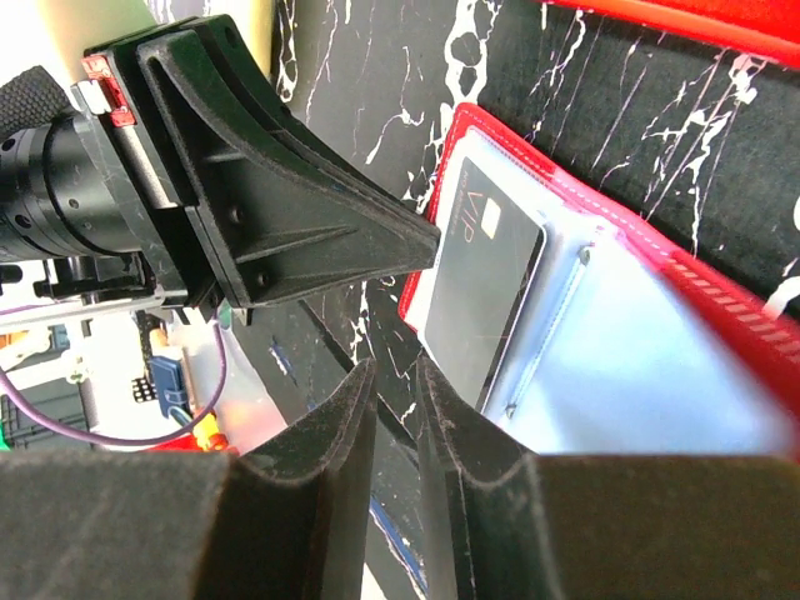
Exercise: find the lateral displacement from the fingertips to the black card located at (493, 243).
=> Right by 3.3 centimeters
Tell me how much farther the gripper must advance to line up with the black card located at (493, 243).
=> Around 4.2 centimeters
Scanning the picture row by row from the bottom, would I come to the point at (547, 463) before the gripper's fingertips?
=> Yes
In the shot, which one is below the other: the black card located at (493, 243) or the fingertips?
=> The fingertips
